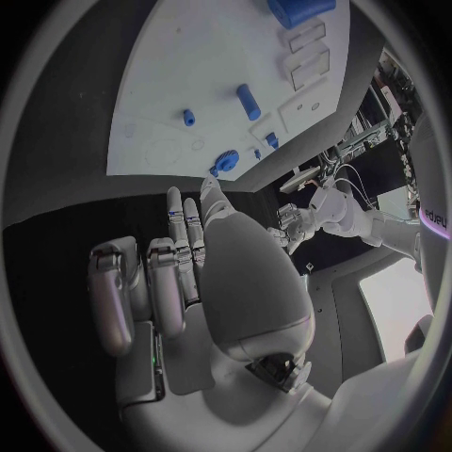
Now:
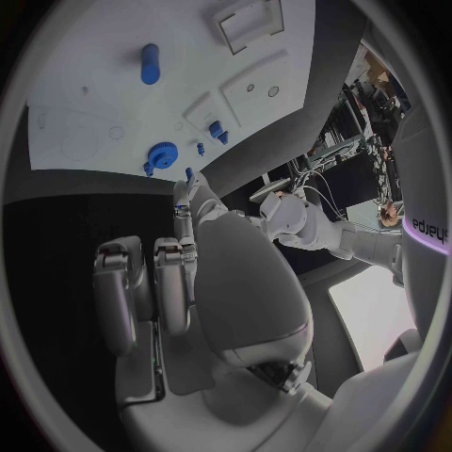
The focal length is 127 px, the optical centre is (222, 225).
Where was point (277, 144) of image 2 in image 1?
[312, 141]
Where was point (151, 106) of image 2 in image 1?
[229, 125]
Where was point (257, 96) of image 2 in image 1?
[303, 112]
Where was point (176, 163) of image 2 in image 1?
[236, 166]
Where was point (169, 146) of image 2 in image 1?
[234, 153]
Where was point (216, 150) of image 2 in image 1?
[267, 153]
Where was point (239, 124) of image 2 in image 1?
[287, 132]
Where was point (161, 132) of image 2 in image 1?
[230, 143]
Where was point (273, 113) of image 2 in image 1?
[312, 120]
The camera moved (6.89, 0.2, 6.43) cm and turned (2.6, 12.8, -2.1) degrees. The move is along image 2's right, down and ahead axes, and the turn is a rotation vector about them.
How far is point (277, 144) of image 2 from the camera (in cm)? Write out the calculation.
Match in image 1: (312, 141)
Lens distortion: too large to triangulate
Depth ~ 40.2 cm
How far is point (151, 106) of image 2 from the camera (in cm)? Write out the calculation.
Match in image 1: (229, 125)
Lens distortion: too large to triangulate
Depth ~ 12.4 cm
